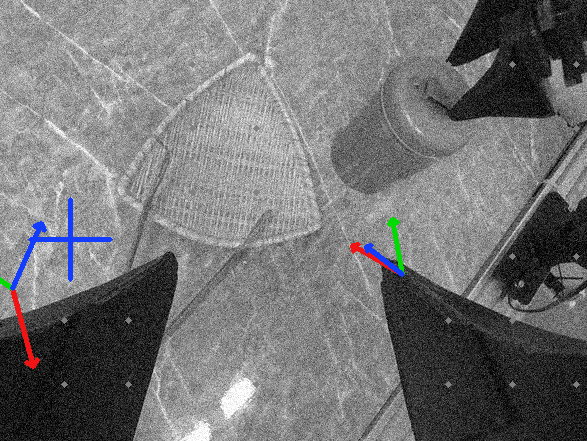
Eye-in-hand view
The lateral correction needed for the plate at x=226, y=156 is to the left.
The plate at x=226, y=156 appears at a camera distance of 455 millimetres.
